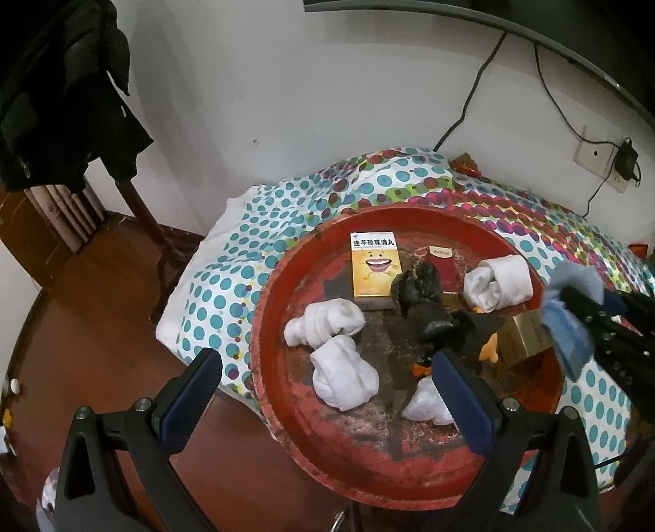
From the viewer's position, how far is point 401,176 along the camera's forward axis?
374 mm

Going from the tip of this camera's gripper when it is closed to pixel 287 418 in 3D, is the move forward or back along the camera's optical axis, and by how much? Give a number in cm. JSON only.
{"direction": "forward", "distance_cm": 6.0}

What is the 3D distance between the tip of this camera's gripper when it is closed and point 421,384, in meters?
0.10

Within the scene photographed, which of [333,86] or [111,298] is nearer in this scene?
[333,86]

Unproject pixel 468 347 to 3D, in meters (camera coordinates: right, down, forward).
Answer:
(0.085, 0.042, 0.130)

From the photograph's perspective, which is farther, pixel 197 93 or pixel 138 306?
pixel 138 306

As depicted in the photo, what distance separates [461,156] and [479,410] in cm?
49.0

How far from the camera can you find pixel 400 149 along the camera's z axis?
41.7cm

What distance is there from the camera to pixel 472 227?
0.916 feet

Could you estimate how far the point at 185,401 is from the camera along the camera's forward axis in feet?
0.23

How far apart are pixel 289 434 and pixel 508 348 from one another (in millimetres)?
221

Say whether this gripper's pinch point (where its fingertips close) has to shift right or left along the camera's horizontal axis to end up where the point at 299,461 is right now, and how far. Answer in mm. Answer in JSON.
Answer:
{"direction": "left", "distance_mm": 19}

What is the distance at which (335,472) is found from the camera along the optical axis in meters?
0.15

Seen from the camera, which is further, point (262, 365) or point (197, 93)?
point (197, 93)

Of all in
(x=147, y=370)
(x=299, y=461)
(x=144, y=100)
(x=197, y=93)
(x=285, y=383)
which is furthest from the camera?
(x=147, y=370)

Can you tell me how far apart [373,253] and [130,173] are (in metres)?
0.65

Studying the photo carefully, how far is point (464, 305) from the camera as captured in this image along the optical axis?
25.4 centimetres

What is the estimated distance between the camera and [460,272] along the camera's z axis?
0.917ft

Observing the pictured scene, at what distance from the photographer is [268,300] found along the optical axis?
239 mm

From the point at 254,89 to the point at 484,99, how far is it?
19.25 inches

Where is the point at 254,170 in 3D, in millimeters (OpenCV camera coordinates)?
(-208, -311, 665)

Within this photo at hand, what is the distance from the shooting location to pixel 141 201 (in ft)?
2.31

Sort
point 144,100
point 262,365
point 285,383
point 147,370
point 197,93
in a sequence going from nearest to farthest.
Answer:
point 262,365 → point 285,383 → point 197,93 → point 144,100 → point 147,370

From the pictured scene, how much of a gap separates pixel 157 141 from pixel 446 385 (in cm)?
107.4

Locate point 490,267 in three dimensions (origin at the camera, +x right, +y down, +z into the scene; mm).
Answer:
(174, -11, 227)

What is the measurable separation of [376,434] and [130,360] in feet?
3.98

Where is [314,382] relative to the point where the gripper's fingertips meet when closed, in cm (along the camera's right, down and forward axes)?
(-0.9, 4.9, 5.9)
